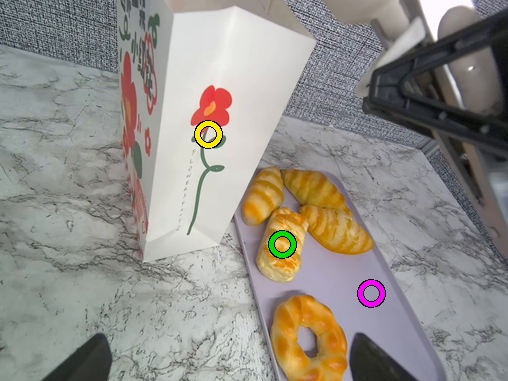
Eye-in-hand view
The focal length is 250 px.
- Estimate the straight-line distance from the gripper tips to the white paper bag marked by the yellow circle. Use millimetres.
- 151 millimeters
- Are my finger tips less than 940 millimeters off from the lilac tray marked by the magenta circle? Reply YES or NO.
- YES
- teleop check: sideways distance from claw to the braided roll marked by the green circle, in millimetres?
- right 81 millimeters
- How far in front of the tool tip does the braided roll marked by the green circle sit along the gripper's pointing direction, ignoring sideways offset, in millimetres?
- 226 millimeters
